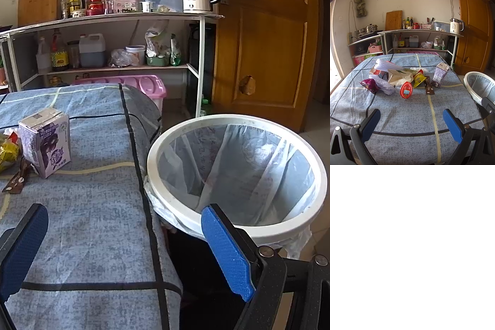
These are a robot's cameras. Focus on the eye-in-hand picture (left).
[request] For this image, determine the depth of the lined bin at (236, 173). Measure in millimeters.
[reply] 385
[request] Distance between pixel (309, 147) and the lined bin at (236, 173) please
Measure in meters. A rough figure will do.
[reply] 0.15
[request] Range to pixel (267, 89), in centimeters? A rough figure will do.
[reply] 124
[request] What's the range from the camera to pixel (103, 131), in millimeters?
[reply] 331
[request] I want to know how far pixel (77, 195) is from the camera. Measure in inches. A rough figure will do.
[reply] 9
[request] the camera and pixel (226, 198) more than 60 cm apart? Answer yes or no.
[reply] no
